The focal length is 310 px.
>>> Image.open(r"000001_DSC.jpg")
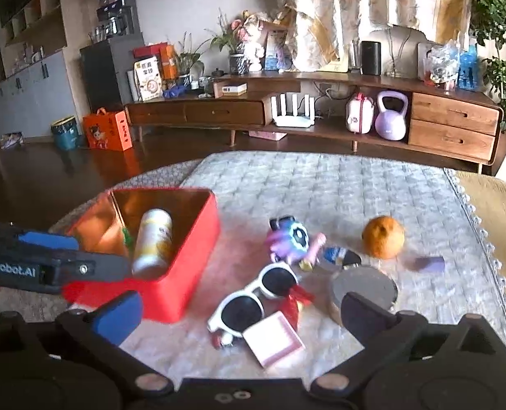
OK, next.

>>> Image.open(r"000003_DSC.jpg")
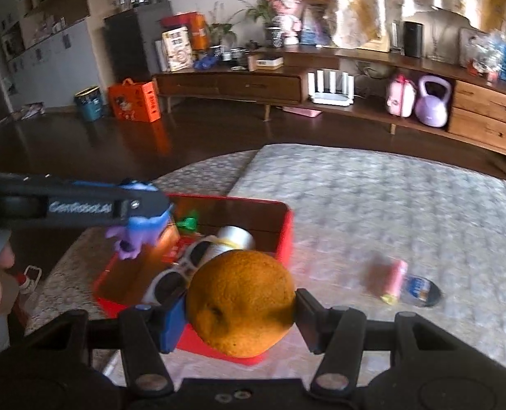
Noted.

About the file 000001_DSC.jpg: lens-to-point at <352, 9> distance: 140 centimeters.
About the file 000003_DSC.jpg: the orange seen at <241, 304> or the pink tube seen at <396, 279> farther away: The pink tube.
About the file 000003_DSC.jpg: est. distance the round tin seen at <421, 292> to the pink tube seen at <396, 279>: 3 centimeters.
